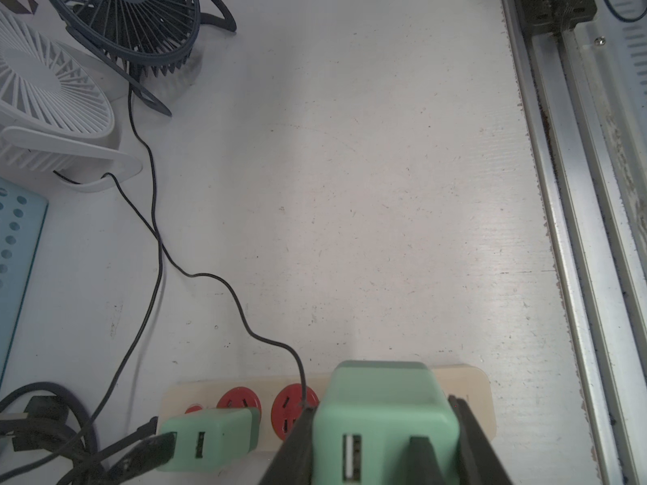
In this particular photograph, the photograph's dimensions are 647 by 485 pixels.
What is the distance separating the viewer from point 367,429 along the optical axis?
2.91 inches

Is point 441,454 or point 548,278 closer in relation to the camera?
point 441,454

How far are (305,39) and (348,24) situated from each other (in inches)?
2.09

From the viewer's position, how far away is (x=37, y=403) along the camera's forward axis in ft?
0.840

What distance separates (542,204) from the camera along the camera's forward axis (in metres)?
0.215

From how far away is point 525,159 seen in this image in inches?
9.02

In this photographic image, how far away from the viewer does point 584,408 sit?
6.65 inches

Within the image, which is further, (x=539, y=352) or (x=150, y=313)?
(x=150, y=313)

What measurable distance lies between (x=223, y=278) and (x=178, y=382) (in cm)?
9.2

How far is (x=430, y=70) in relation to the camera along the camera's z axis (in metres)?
0.280

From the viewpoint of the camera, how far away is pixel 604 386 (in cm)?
17.1

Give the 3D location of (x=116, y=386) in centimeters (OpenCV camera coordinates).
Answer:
(-18.9, 12.5, 26.7)

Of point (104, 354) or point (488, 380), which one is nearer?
point (488, 380)

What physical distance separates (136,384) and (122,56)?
0.291m

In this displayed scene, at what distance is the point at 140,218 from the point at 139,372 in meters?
0.150

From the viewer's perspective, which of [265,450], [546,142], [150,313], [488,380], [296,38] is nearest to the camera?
[488,380]

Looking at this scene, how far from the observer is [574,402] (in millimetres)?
171

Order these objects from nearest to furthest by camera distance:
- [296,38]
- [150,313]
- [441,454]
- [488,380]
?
[441,454] → [488,380] → [150,313] → [296,38]

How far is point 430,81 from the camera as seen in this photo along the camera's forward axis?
0.906 ft

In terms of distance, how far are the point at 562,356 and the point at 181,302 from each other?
0.326 metres

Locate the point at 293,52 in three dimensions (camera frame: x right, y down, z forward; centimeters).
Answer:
(-3.3, -21.0, 33.5)

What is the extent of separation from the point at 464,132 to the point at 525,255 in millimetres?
120

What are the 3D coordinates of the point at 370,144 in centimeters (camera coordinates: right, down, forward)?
(4.9, -9.1, 27.2)
